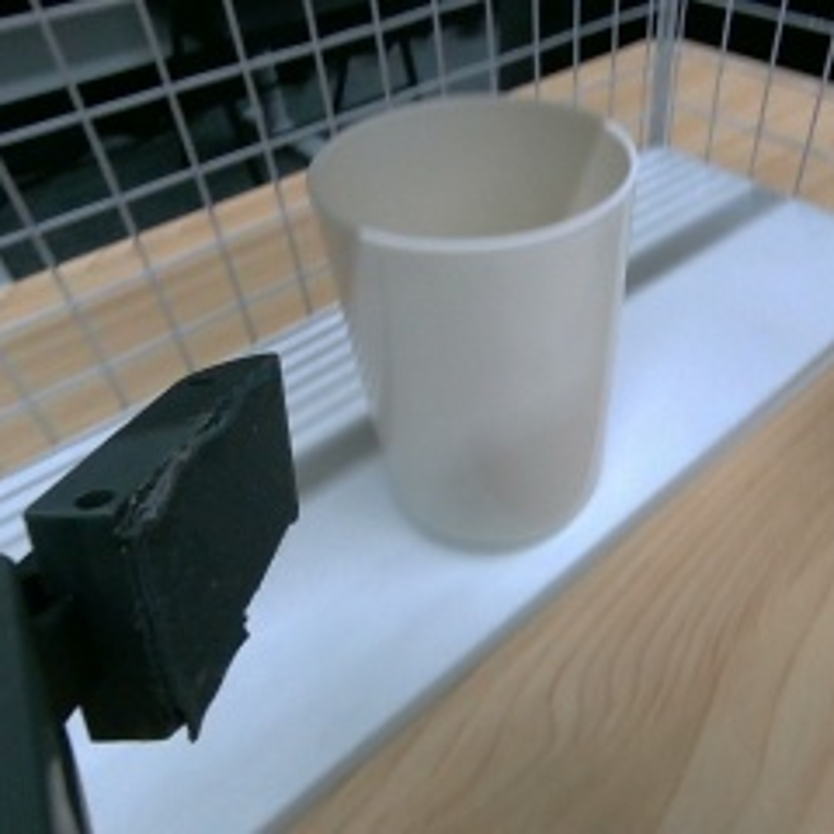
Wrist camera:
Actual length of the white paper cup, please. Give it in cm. 11.7cm.
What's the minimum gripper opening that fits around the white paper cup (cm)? 6.1cm.
